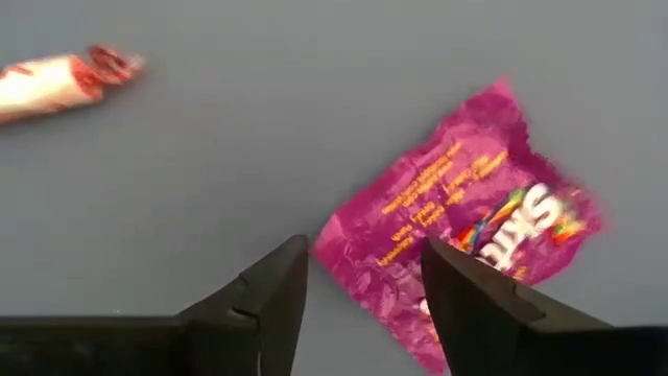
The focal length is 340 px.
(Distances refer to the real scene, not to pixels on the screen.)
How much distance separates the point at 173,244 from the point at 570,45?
152 mm

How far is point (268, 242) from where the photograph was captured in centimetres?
11.1

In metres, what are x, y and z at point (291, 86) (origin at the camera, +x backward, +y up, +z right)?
(-0.107, 0.033, -0.014)

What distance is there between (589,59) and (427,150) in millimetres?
71

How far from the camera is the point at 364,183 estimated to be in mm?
114

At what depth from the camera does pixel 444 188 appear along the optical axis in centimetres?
11.1

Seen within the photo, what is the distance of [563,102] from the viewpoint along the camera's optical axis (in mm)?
121

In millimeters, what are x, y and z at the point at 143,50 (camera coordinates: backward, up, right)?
(-100, 41, -57)

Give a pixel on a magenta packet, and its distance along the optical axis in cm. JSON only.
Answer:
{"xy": [464, 235], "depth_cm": 11.3}

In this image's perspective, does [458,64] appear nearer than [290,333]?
No

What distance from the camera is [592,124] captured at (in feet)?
0.406

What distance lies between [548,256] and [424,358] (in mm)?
58

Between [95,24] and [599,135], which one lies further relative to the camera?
[599,135]

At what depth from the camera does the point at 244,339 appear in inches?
2.00

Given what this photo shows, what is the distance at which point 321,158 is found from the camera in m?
0.111

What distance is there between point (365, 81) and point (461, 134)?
1.41 inches

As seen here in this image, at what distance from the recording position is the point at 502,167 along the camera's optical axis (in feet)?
0.366

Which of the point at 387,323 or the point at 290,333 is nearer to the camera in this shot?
the point at 290,333
